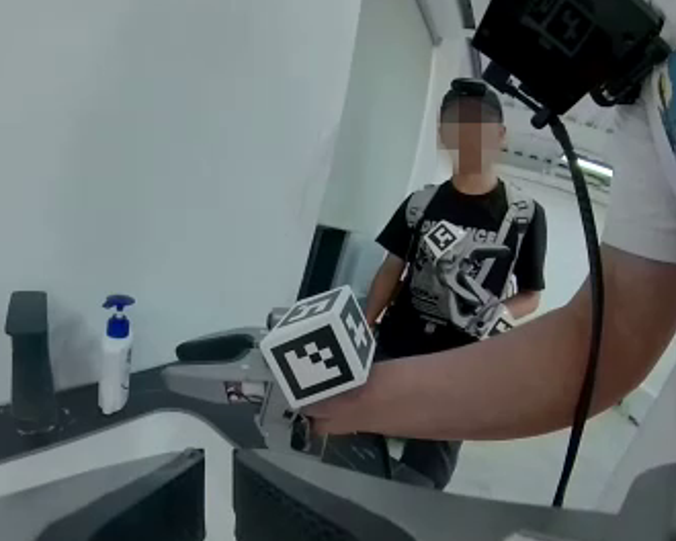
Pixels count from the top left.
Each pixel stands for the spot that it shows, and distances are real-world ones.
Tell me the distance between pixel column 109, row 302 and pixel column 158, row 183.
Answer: The straight-line distance between pixel column 109, row 302 and pixel column 158, row 183 is 19.2 centimeters.
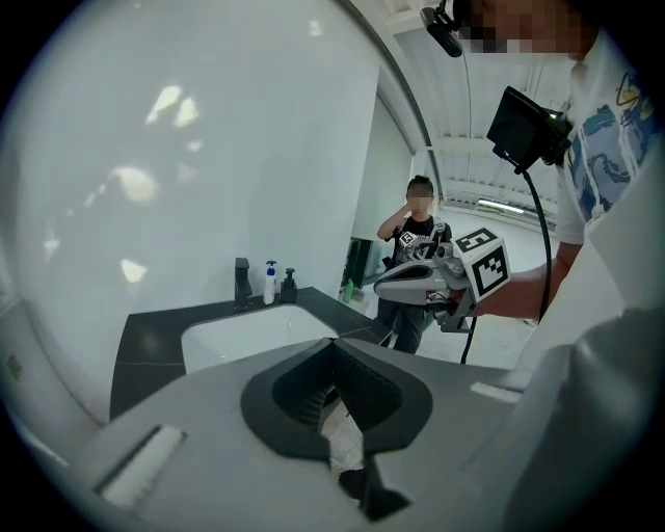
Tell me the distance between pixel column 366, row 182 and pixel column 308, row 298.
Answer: The straight-line distance between pixel column 366, row 182 and pixel column 308, row 298 is 116.8 centimeters.
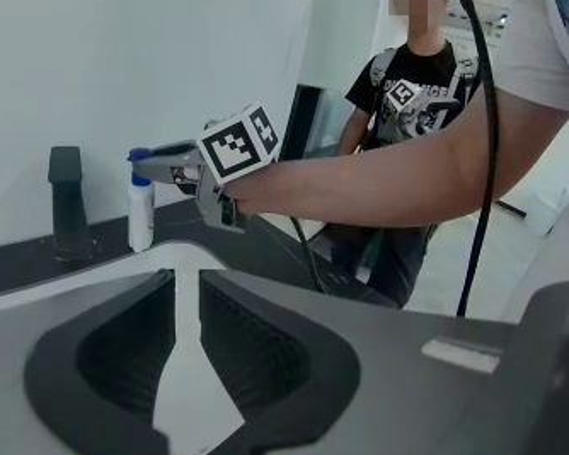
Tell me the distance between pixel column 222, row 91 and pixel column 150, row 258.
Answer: The straight-line distance between pixel column 222, row 91 and pixel column 150, row 258 is 37.3 centimeters.
